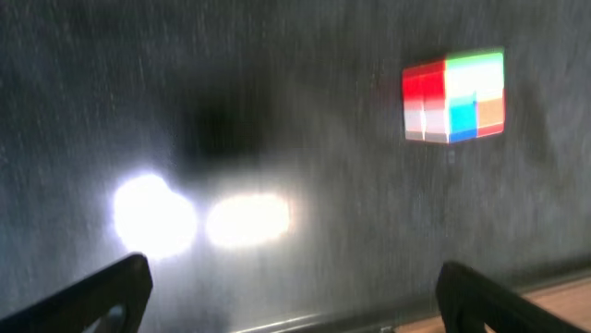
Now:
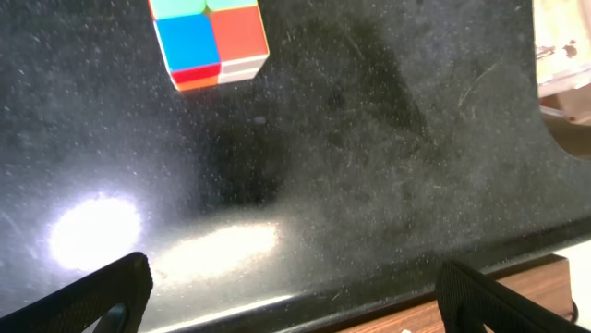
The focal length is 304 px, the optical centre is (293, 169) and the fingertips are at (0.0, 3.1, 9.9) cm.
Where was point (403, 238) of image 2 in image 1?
[529, 243]
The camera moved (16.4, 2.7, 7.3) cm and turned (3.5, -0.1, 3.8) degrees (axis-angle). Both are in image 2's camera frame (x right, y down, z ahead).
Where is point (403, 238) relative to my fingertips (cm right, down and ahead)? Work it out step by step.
Match in image 1: (529, 243)
Lens distortion: small
Without the rotation = (529, 243) rotated by (-3.5, 0.1, -3.8) degrees = (539, 247)
Disparity in x = 539 - 403 = 136 px
Pixels from centre = 539 - 293 = 246 px
Depth = (focal length * move right - pixels from centre * move ahead) / disparity = (304 * 16.4 - 246 * 7.3) / 136 = (4985.6 - 1795.8) / 136 = 3189.8 / 136 = 23.5 cm
Right of the camera = (x - centre x) * depth / focal length = (403 - 293) * 23.5 / 304 = 8.5 cm
Down from the camera = (y - centre y) * depth / focal length = (238 - 169) * 23.5 / 304 = 5.3 cm
Offset = (right, down, depth) - fingertips = (8.5, 5.3, 23.5) - (0.0, 3.1, 9.9) = (8.5, 2.2, 13.6) cm
Between the fingers? no
